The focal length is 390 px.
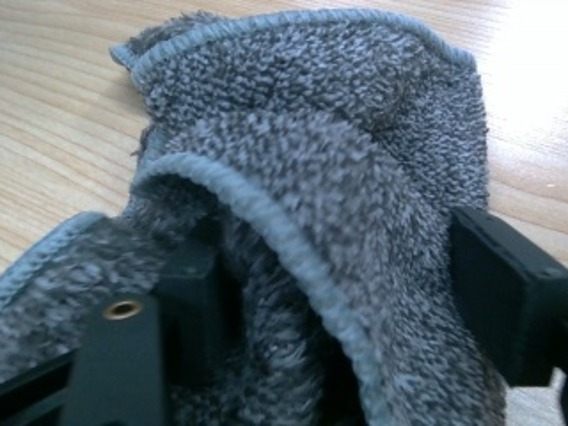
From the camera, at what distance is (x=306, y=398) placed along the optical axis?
0.07 meters

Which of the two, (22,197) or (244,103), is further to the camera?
(22,197)

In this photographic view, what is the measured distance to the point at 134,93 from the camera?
0.527ft

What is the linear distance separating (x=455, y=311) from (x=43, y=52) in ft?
0.65

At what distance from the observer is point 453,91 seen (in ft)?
0.38

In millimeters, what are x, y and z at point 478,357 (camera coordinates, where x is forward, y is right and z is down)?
(76, 40, 30)

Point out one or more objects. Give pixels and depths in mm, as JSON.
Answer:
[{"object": "cloth", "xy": [313, 134], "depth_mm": 72}]

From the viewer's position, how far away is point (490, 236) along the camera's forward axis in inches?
2.92

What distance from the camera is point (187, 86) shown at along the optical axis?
93 millimetres

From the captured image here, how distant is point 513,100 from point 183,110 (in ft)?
0.40

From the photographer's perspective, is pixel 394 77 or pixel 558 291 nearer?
pixel 558 291

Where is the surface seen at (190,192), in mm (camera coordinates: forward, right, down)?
(84, -20, -4)

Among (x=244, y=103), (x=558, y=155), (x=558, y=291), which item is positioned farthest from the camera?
(x=558, y=155)

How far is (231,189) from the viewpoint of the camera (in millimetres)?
66

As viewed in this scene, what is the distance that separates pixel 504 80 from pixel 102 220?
152 mm

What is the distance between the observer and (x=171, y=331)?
6.6 cm

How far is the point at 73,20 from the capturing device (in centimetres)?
19.2
